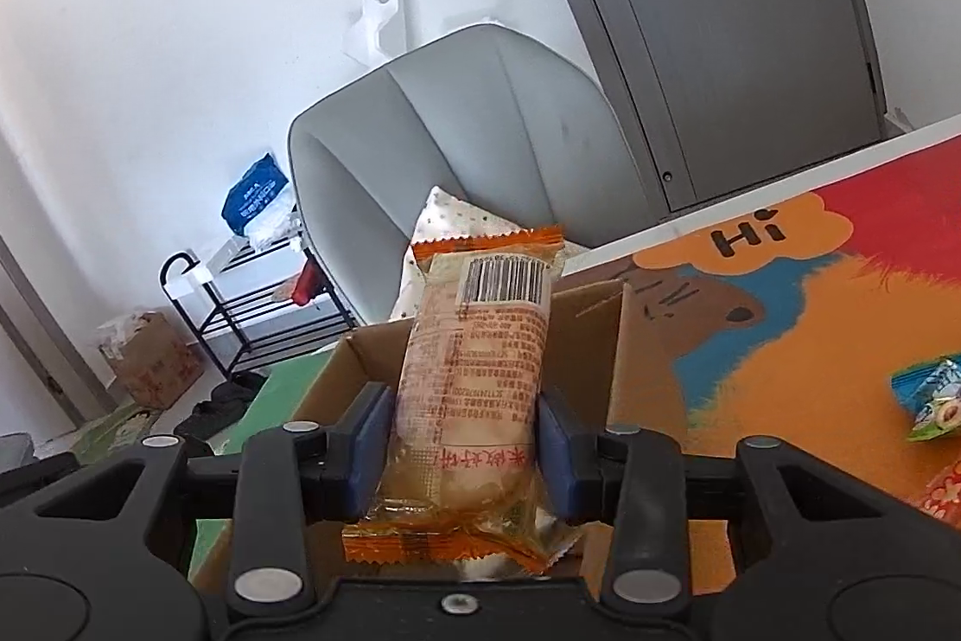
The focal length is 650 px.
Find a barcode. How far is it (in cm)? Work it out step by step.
Pixel: (491, 277)
Edge pixels: (464, 279), (545, 280)
Size in the image = sqrt((545 - 464)^2 + (280 - 279)^2) = 81 px
Real size: about 2.0 cm
Depth = focal length * real size / size in the image = 650 * 2.0 / 81 = 16.0 cm
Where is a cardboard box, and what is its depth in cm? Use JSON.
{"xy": [149, 362], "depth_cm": 228.3}
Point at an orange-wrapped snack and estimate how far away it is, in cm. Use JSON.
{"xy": [462, 491], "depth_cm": 12.1}
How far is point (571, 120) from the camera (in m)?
0.886
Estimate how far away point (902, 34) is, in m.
1.374
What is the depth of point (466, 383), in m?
0.135
